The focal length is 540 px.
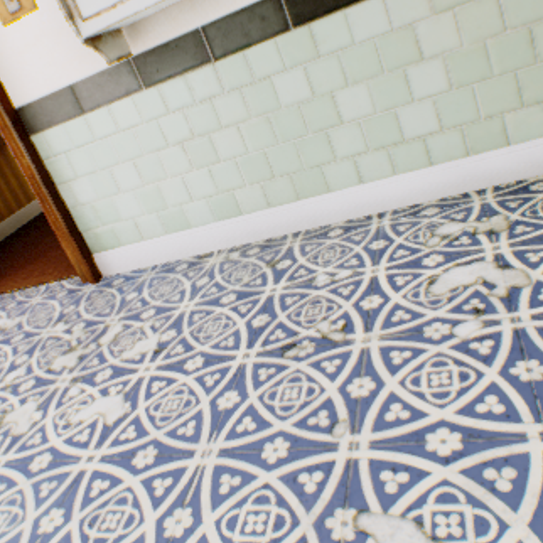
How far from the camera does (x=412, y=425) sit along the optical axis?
4.83ft

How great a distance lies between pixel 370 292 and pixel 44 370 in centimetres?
152

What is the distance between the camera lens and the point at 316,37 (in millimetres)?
2311

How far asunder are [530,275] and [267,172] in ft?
4.32

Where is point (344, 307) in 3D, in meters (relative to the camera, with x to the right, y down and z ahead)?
(0.26, 0.12, 2.06)

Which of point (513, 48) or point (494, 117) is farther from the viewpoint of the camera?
point (494, 117)

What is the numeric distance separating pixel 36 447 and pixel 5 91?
192cm

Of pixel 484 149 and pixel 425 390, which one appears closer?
pixel 425 390

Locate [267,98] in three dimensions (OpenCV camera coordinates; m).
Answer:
(-0.03, -0.83, 2.50)

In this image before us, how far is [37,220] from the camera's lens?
5.68m

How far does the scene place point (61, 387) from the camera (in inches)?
90.0

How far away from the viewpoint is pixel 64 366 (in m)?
2.44

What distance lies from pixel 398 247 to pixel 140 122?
1.44 metres

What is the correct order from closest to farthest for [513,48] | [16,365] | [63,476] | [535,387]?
[535,387] → [63,476] → [513,48] → [16,365]

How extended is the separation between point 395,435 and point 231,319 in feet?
3.18

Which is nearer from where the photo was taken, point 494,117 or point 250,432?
point 250,432

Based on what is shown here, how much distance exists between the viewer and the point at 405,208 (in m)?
2.61

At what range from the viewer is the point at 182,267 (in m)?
2.97

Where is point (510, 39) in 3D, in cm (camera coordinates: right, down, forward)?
(95, -94, 217)

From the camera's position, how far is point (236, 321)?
2.25 meters

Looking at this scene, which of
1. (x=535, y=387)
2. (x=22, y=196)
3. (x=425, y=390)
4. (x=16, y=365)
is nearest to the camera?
(x=535, y=387)

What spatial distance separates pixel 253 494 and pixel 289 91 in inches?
68.4

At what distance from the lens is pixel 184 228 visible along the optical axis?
118 inches
